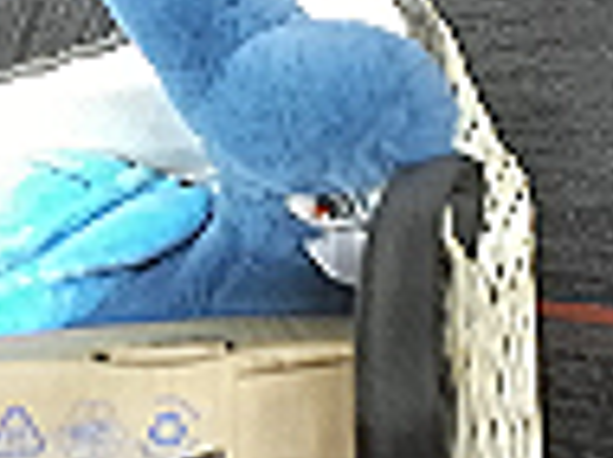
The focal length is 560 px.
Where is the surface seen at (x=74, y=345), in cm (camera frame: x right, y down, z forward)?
(-8.1, 4.0, 19.8)

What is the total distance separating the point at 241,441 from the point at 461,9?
31.6cm

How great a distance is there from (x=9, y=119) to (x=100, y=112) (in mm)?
60

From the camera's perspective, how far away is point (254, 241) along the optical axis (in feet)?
0.757

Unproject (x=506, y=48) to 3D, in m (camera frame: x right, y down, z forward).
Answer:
(0.125, -0.113, 0.346)

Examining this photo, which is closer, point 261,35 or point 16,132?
point 261,35

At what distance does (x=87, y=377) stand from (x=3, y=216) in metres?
0.146

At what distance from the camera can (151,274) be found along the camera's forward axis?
0.271 m

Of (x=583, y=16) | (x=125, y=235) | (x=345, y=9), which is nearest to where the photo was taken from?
(x=345, y=9)

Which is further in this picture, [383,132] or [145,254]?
[145,254]

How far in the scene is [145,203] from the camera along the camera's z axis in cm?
27.7

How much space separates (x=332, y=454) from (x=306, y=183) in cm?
8.2

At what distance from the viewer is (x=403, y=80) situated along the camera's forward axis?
147 millimetres

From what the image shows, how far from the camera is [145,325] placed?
9.31 inches

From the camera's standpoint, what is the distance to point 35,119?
0.976 feet

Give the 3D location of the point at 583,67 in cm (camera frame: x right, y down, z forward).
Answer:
(15.9, -9.3, 31.8)

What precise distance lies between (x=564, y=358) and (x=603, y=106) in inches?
5.48

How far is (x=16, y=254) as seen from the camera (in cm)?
26.5

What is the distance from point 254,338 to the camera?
0.193 meters

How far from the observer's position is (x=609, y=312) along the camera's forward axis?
0.899 feet

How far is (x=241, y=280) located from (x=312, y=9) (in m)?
0.114

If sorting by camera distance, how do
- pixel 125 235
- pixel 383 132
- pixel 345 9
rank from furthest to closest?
pixel 125 235 → pixel 345 9 → pixel 383 132
